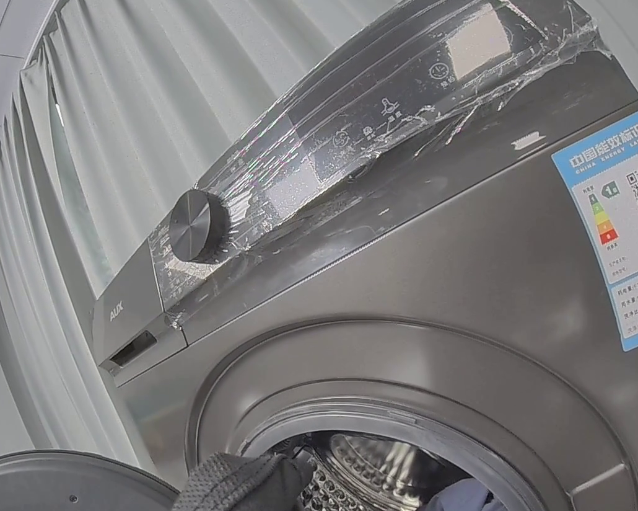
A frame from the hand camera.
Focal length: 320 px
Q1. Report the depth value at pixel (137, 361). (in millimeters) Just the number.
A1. 329

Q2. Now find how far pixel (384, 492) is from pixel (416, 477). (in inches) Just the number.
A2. 2.8

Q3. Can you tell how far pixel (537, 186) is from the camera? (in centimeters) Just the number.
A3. 15.8

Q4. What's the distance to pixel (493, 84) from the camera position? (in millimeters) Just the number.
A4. 154

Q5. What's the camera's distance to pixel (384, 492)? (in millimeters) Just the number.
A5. 530

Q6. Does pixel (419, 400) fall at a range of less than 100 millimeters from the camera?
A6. no

